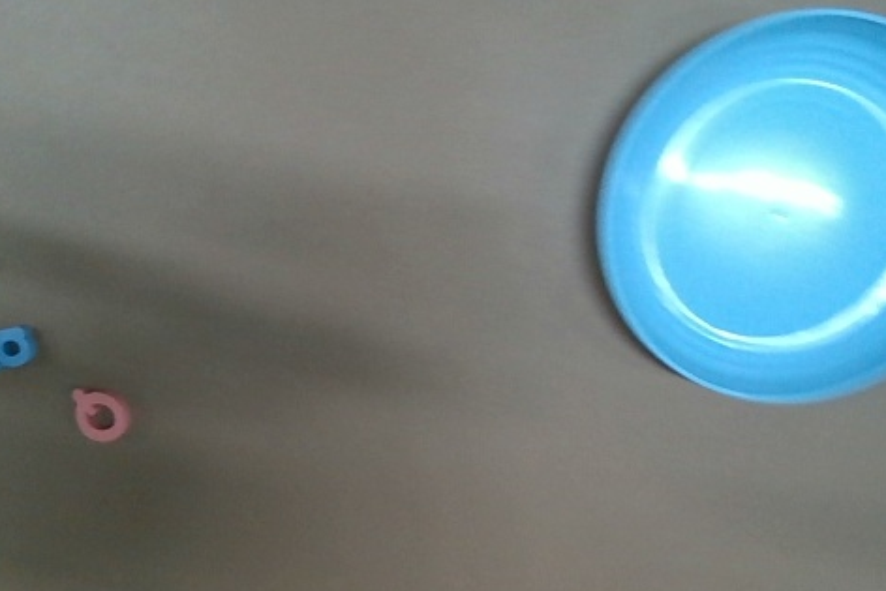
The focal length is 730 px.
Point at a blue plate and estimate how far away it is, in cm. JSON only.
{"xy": [808, 181], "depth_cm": 38.3}
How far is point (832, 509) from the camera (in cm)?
42.9
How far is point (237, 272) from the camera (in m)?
0.42
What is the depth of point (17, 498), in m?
0.47
